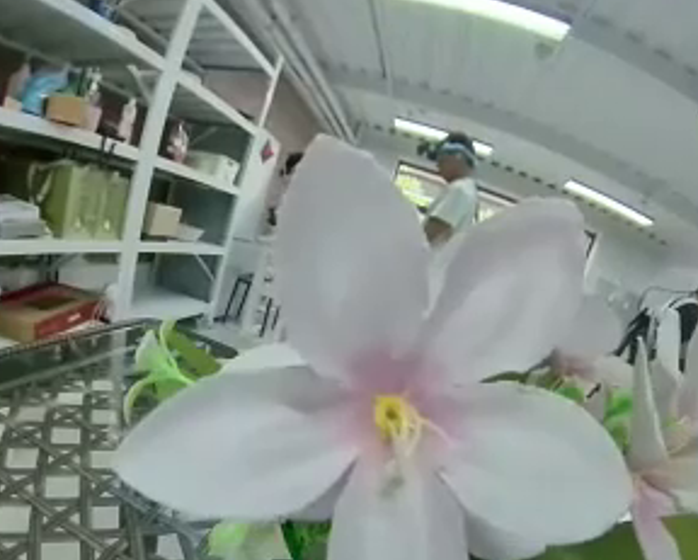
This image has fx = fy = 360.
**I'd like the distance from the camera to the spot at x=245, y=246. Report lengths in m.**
3.002 m, roughly.

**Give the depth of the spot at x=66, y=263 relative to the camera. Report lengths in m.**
Looks like 1.867 m.

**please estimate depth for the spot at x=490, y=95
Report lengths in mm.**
Approximately 3911 mm.

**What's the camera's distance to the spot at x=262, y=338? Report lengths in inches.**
Somewhere near 114.6 in.

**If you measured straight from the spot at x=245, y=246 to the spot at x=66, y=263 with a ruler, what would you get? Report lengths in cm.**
My estimate is 140.4 cm.

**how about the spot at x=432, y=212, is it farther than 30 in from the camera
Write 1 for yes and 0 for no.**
1

